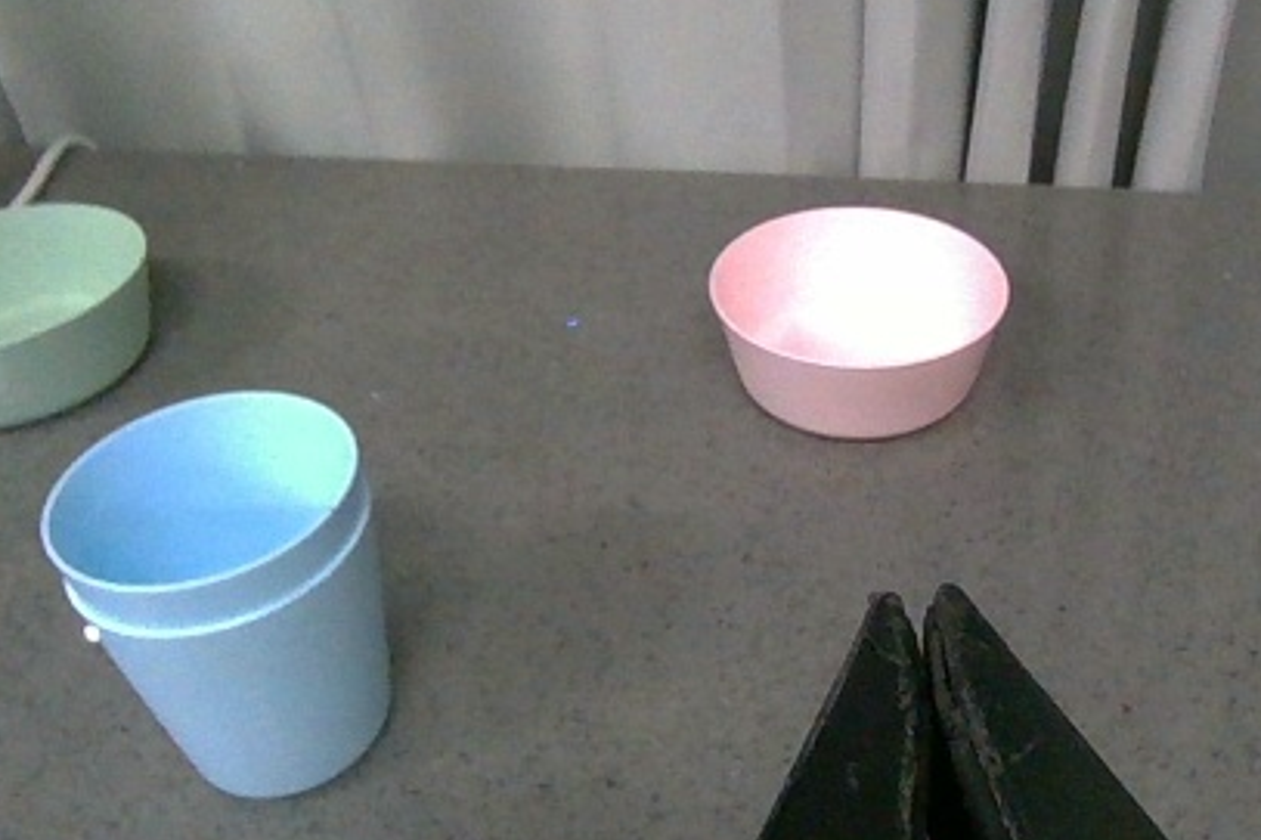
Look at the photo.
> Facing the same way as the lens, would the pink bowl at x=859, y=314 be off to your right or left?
right
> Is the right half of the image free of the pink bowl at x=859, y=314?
no
